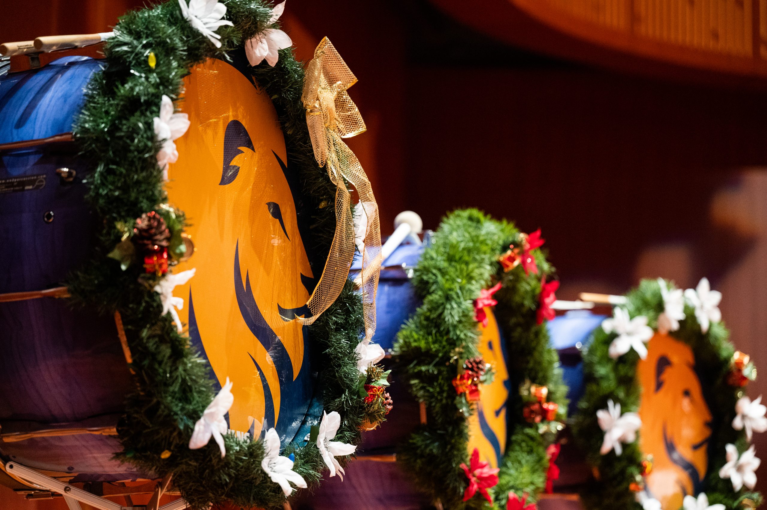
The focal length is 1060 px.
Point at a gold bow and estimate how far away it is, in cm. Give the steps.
Position in the image: (341, 169)
Edges: (325, 37), (366, 341)
Size in pixels = sqrt((366 - 325)^2 + (341 - 37)^2) = 307 px
Real size: about 43.0 cm
Distance = focal length * real size / size in pixels = 1060 * 43.0 / 307 = 148.5 cm
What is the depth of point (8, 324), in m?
1.29
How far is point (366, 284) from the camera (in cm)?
155.0
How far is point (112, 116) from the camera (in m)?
1.24
